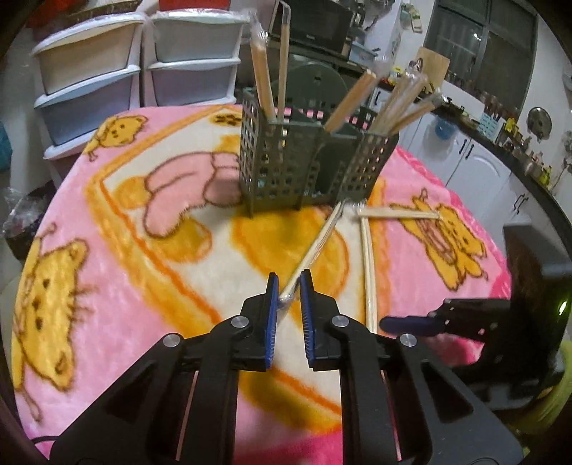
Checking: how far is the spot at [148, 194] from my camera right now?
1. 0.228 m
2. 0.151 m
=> 1
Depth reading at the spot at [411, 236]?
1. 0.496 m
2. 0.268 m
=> 2
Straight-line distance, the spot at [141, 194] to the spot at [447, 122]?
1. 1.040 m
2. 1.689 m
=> 2
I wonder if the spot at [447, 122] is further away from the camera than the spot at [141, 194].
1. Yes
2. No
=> 1
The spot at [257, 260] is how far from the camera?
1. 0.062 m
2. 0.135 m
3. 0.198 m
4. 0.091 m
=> 3
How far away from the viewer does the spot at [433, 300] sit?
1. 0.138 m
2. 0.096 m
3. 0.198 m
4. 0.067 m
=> 3
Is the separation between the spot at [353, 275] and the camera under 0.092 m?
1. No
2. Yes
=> 1
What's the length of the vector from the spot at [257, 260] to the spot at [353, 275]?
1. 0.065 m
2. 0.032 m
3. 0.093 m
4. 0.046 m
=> 3
